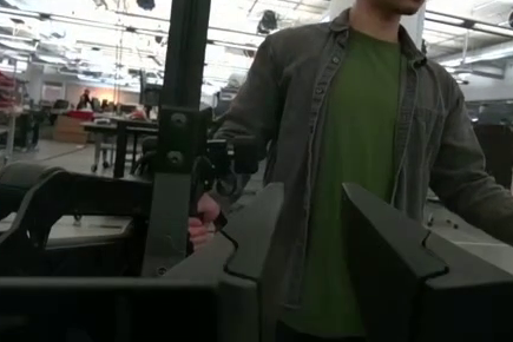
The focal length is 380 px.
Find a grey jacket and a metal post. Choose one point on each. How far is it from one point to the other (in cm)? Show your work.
Grey jacket: at (277, 107), depth: about 65.5 cm
Metal post: at (181, 123), depth: about 20.2 cm
Gap across the image: about 6.1 cm
Depth gap = 65.5 - 20.2 = 45.3 cm
Total distance = sqrt(gap across the image^2 + depth gap^2) = sqrt(6.1^2 + 45.3^2) = 45.7 cm
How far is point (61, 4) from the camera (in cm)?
488.9
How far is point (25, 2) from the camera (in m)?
4.767
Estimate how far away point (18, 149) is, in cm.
458.2
